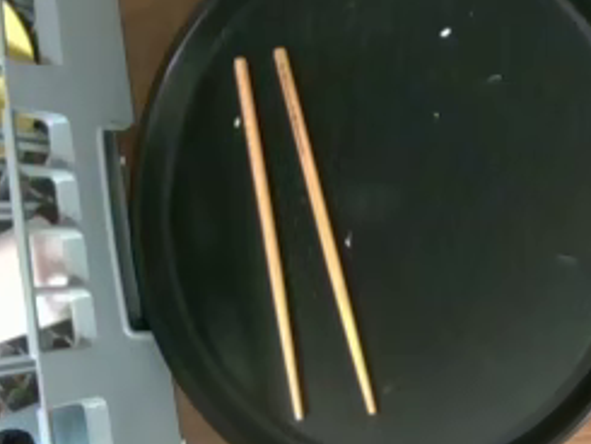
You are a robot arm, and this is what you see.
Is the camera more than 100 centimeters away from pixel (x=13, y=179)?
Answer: no
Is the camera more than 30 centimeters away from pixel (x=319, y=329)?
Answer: yes
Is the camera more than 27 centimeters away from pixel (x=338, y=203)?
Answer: yes
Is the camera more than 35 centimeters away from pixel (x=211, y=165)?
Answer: yes
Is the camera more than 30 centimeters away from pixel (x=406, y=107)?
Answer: yes
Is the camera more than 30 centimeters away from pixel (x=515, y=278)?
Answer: yes
